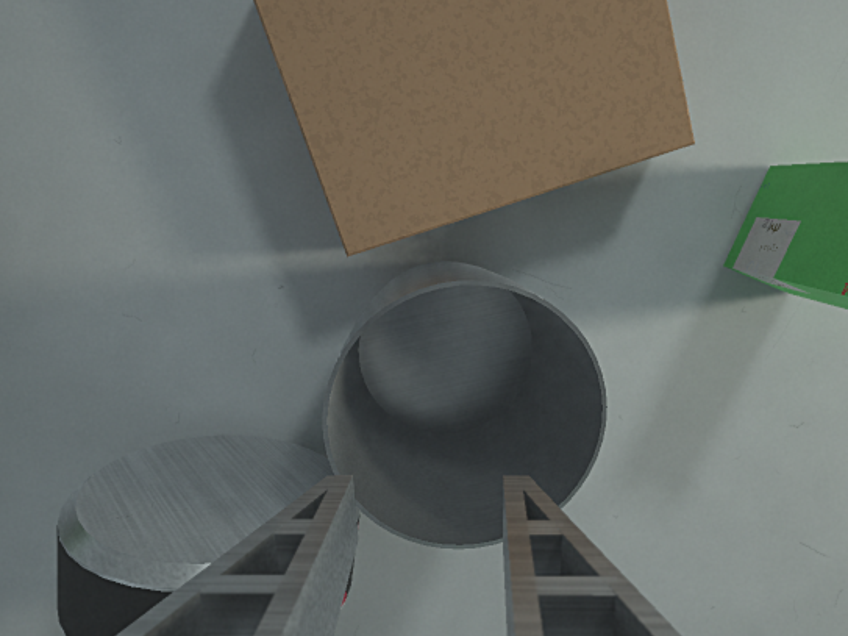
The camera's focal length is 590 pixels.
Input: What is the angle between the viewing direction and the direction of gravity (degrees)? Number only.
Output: 13
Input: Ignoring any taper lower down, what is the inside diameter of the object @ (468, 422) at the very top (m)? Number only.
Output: 0.072
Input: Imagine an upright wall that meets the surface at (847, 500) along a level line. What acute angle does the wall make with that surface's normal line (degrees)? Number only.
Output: 0
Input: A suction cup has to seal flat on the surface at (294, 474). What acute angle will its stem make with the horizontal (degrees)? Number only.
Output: 0
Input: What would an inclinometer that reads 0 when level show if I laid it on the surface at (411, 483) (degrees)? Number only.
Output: 87
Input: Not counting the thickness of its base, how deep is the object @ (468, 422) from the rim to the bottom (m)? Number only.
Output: 0.067
